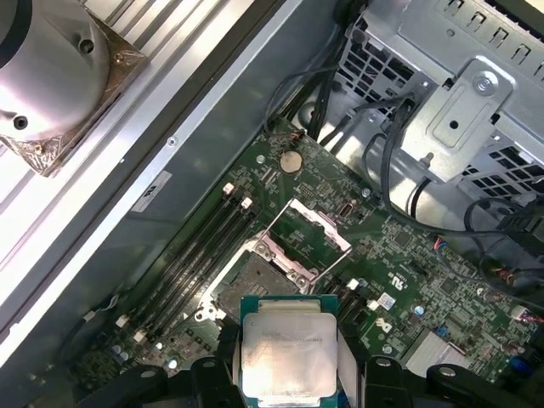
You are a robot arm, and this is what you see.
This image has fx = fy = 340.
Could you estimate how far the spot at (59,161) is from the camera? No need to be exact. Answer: 33 centimeters
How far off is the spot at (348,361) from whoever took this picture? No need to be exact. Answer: 13 centimeters
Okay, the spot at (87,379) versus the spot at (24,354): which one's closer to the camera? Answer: the spot at (24,354)
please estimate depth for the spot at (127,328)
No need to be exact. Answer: 29 centimeters
